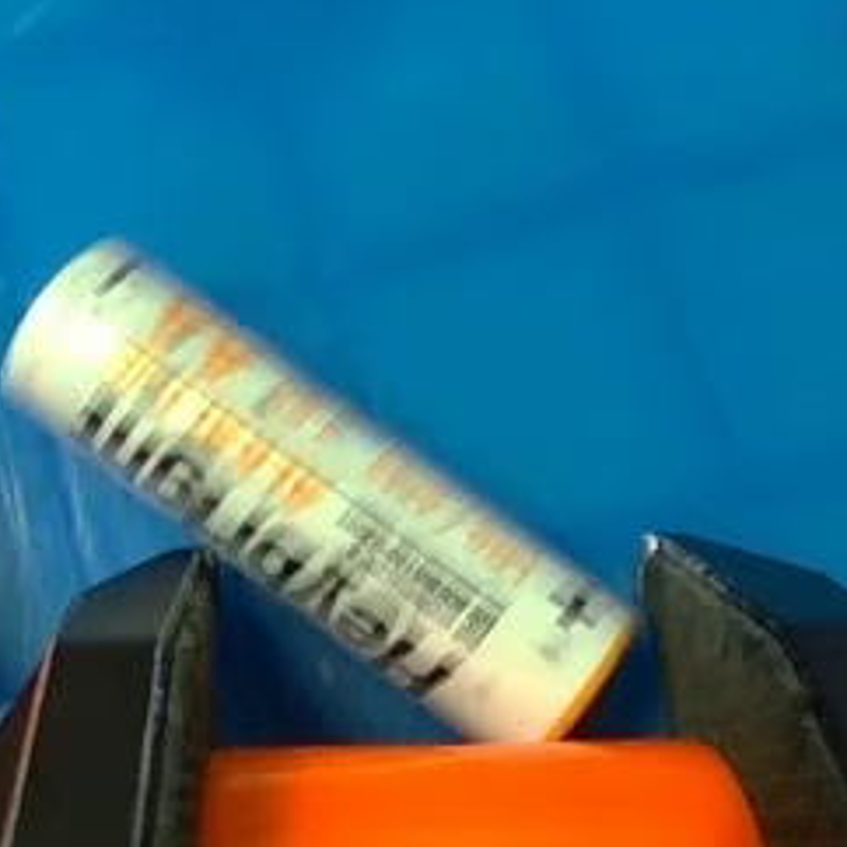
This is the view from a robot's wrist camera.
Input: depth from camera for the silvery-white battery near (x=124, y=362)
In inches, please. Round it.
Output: 4
